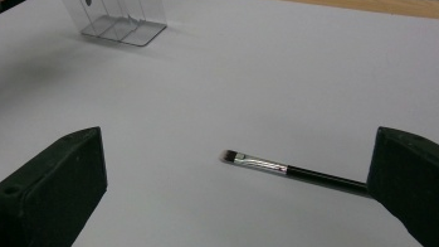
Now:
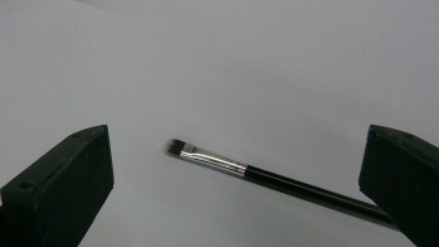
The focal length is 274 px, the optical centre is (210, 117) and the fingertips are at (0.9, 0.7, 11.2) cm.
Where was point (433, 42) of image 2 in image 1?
[435, 67]
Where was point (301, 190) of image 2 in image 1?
[334, 182]
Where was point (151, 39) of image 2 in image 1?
[199, 78]
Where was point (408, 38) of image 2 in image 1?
[412, 66]
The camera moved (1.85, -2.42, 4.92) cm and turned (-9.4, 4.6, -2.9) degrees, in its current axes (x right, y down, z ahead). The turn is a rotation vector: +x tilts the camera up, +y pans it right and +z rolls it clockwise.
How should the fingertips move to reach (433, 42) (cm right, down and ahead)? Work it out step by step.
Match in image 1: (435, 67)
Lens distortion: small
Without the rotation = (435, 67) rotated by (9.4, -4.6, 2.9) degrees = (411, 34)
Parallax in x = 411 - 433 = -22 px
Pixels from centre = 411 - 210 = 201 px
Depth = (focal length × move right - pixels from centre × move ahead) / parallax = (274 × 1.85 - 201 × 4.92) / (-22) = (506.9 - 988.92) / (-22) = -482.02 / (-22) = 21.9 cm
Right of the camera ≈ 18.0 cm
Down from the camera ≈ -6.1 cm
Offset = (right, down, depth) - fingertips = (18.0, -6.1, 21.9) - (0.9, 0.7, 11.2) = (17.1, -6.8, 10.7) cm
Between the fingers? no
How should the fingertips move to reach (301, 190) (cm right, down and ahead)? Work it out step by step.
Match in image 1: (334, 182)
Lens distortion: small
Without the rotation = (334, 182) rotated by (9.4, -4.6, 2.9) degrees = (303, 140)
Parallax in y = 140 - 190 = -50 px
Pixels from centre = 140 - 117 = 23 px
Depth = (focal length × move down - pixels from centre × move ahead) / parallax = (274 × (-2.42) - 23 × 4.92) / (-50) = (-663.08 - 113.16) / (-50) = -776.24 / (-50) = 15.5 cm
Right of the camera = (x - centre x) × depth / focal length = (301 - 210) × 15.5 / 274 = 5.1 cm
Down from the camera = (y - centre y) × depth / focal length = (190 - 117) × 15.5 / 274 = 4.1 cm
Offset = (right, down, depth) - fingertips = (5.1, 4.1, 15.5) - (0.9, 0.7, 11.2) = (4.2, 3.4, 4.3) cm
Between the fingers? no
